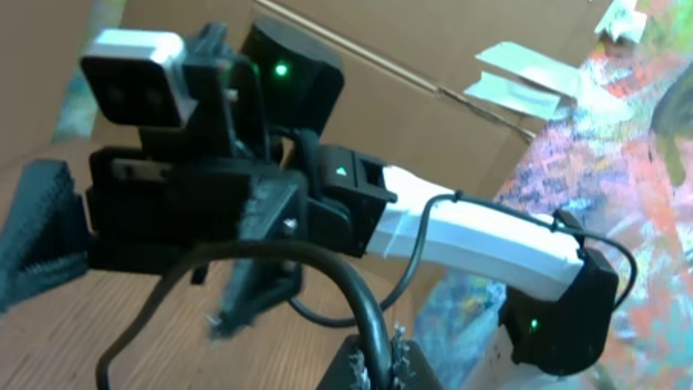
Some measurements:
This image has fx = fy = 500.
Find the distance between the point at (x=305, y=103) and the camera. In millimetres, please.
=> Maybe 335 mm.
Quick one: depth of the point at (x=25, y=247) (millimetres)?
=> Around 235 mm.
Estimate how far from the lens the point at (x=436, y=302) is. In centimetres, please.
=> Around 117.9 cm.
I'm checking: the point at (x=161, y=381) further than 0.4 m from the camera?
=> Yes
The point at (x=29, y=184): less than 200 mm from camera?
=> No
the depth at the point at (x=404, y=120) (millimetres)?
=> I'd say 981 mm.
